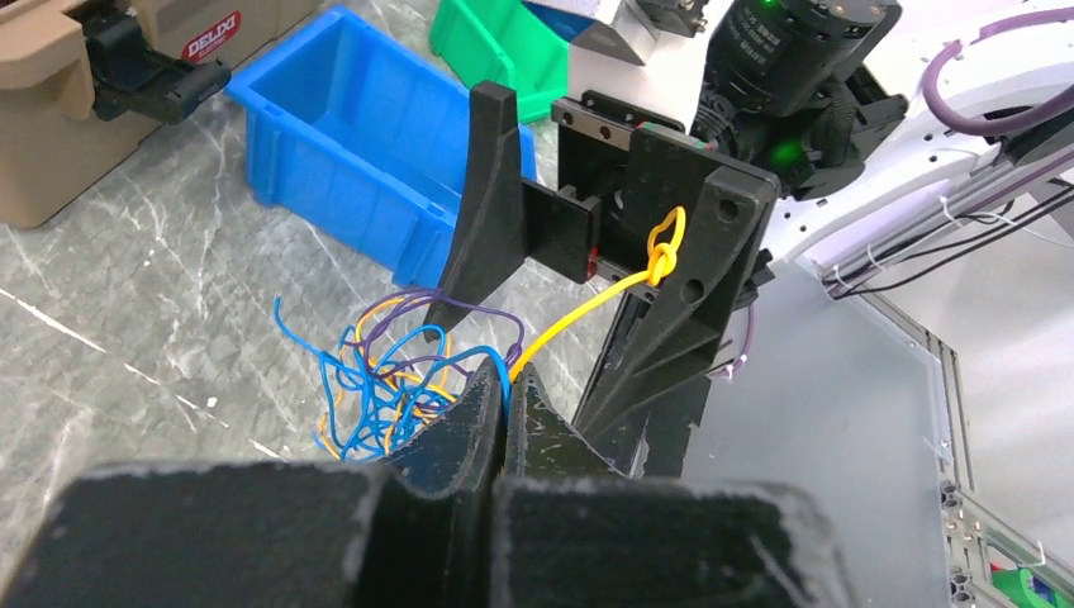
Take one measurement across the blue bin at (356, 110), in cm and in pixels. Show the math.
True span ≈ 17.4 cm
Opposite edges: (310, 221), (411, 53)
Apparent span = √((411 − 310)² + (221 − 53)²) = 196 px
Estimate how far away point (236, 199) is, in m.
0.468
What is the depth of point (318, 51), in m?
0.467
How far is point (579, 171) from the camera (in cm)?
25.8
